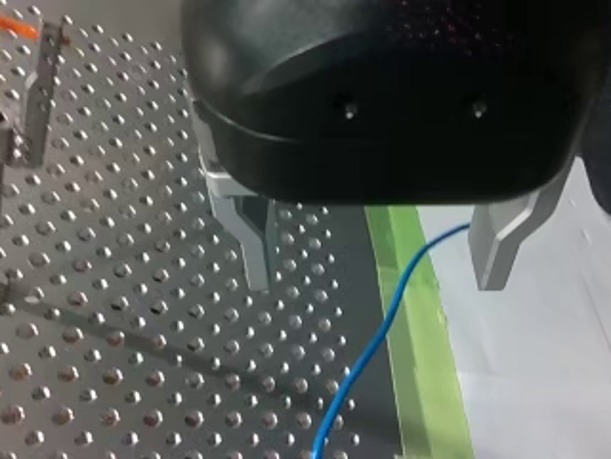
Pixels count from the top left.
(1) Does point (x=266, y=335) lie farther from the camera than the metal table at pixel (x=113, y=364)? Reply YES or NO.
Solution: YES
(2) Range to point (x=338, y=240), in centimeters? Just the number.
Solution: 39.8
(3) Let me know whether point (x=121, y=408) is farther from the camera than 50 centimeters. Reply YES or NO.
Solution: NO
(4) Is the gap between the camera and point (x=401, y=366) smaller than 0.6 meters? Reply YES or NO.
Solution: YES
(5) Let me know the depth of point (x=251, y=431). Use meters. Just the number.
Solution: 0.298
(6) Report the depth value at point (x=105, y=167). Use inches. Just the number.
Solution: 13.8
